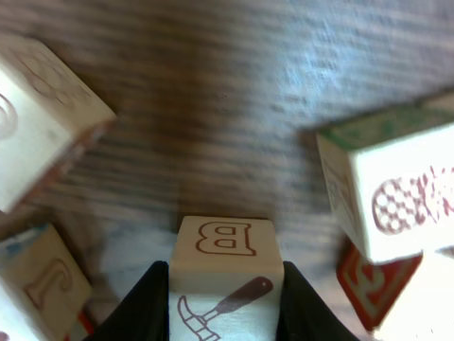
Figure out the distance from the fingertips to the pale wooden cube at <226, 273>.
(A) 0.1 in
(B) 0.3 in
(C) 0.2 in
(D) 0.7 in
(D) 0.7 in
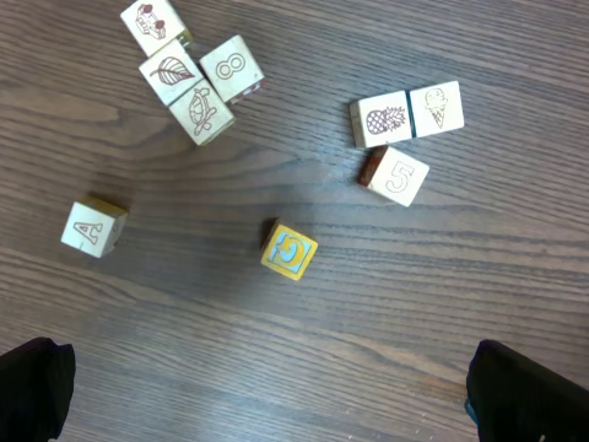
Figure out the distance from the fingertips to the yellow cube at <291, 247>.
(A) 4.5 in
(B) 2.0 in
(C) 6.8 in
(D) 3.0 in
(C) 6.8 in
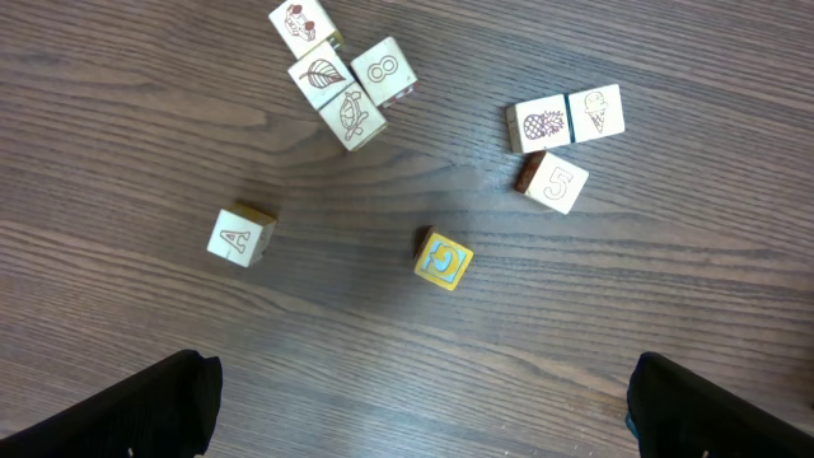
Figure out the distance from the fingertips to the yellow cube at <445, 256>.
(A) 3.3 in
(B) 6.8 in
(B) 6.8 in
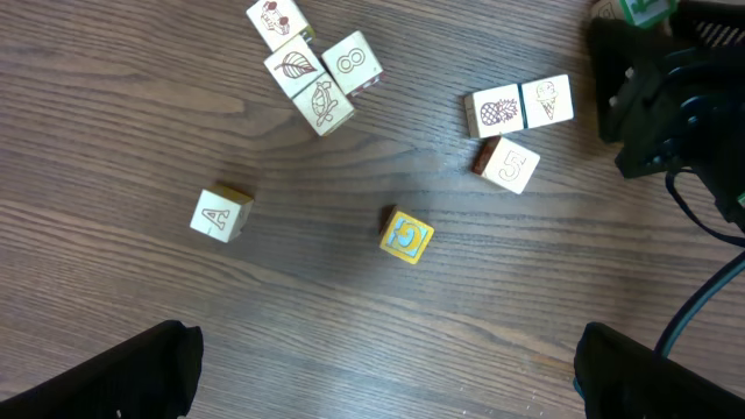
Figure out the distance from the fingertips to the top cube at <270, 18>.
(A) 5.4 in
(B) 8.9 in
(B) 8.9 in
